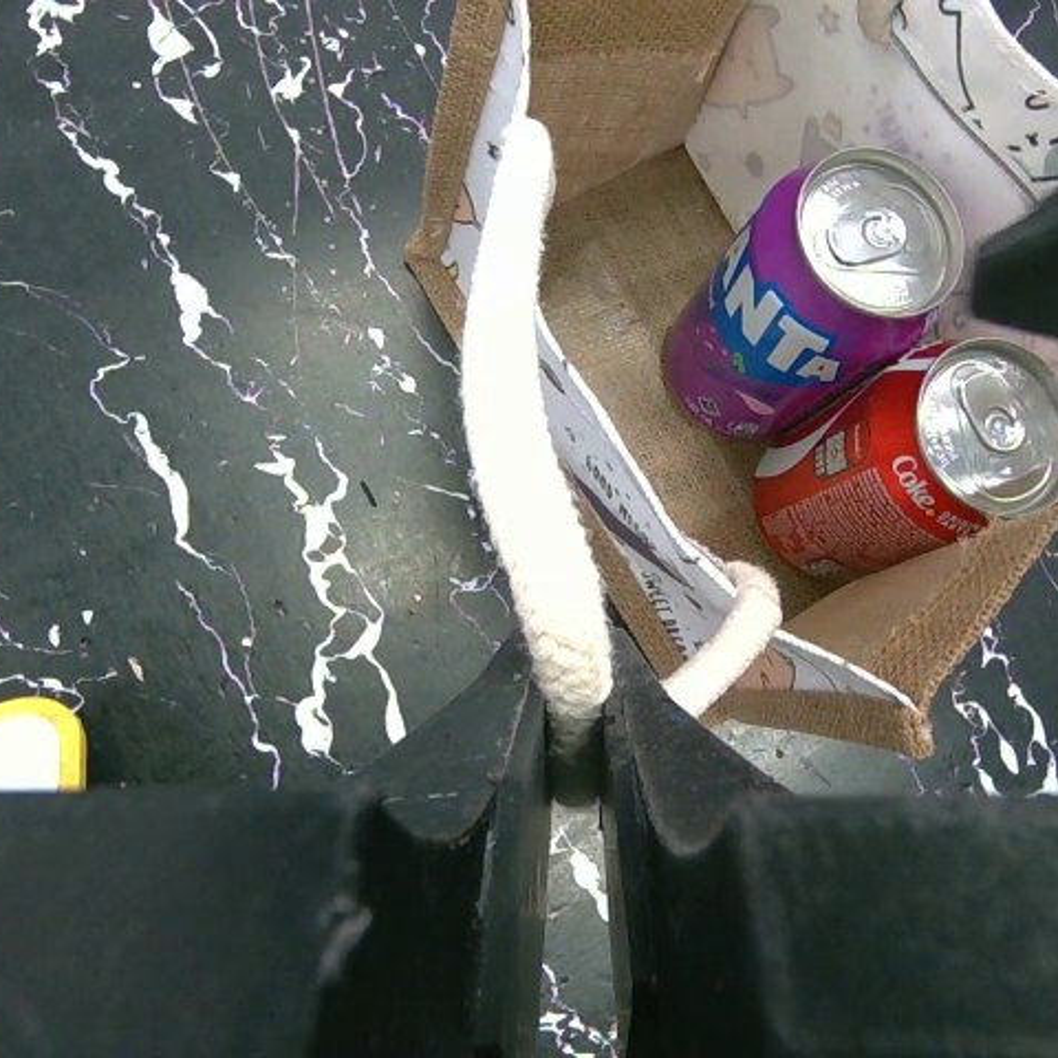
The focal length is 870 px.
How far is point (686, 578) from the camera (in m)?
0.205
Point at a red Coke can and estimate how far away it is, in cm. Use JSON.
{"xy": [922, 459], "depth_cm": 24.1}
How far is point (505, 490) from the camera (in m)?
0.100
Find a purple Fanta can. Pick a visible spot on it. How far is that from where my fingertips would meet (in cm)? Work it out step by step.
Where the fingertips would meet: at (575, 645), depth ~ 14.9 cm
Purple Fanta can: at (818, 287), depth ~ 24.3 cm
Ahead = object depth - fingertip depth = 24.3 - 14.9 = 9.4 cm
Right of the fingertips ~ 6.8 cm
Down from the fingertips ~ -8.9 cm
Distance = sqrt(ahead**2 + right**2 + down**2) = sqrt(9.4**2 + 6.8**2 + (-8.9)**2) = 14.6 cm
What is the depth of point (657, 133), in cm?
33.5
